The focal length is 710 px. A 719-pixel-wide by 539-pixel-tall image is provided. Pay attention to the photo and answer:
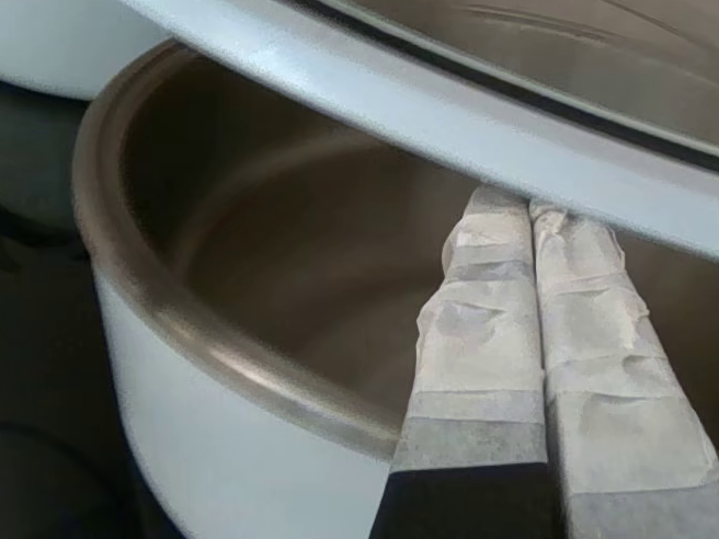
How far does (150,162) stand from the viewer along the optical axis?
0.286 meters

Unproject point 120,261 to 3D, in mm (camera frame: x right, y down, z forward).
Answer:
(-61, -3, 196)

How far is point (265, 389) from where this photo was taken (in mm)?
165

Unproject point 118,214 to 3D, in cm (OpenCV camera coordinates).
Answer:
(-6.7, -1.6, 21.4)

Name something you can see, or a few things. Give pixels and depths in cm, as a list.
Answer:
- open pot (238,443): 18.9 cm

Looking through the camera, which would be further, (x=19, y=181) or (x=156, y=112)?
(x=19, y=181)

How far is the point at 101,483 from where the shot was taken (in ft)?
0.911

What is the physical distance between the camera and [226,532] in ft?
0.727

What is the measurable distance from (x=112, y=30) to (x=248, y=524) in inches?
14.33

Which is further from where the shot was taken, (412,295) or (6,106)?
(6,106)

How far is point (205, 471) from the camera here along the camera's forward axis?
8.34 inches

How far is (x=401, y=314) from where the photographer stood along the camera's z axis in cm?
36.5

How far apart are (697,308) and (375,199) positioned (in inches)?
7.19

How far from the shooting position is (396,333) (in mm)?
354

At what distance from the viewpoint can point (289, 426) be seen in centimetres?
17.0

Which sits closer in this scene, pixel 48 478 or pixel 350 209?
pixel 48 478

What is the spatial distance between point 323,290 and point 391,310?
1.44 inches

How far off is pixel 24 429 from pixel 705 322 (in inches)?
11.71
